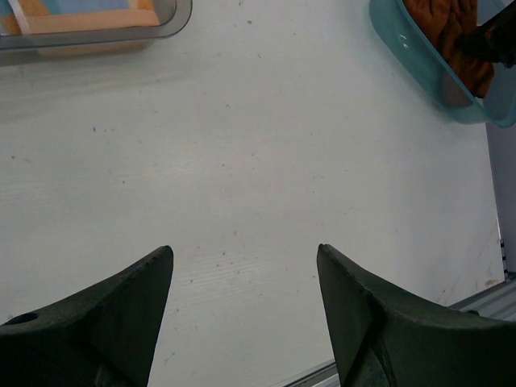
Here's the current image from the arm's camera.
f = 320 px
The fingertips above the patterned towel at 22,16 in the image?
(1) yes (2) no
(2) no

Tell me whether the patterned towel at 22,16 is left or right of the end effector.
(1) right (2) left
(2) left

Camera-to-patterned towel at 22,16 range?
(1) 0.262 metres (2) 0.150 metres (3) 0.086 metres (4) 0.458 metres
(1) 0.262 metres

